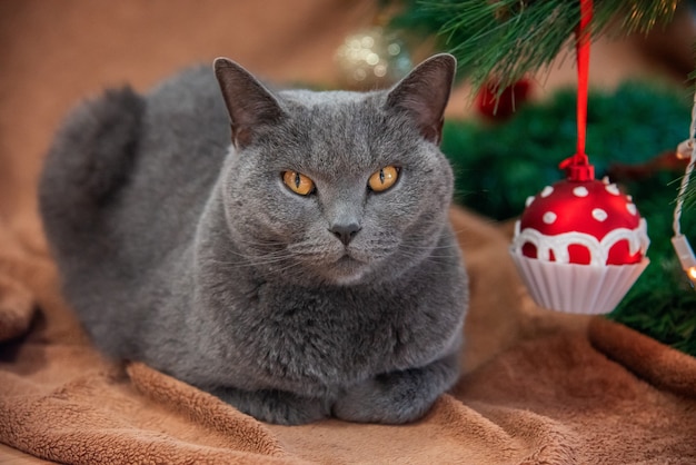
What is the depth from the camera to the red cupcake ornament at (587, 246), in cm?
99.0
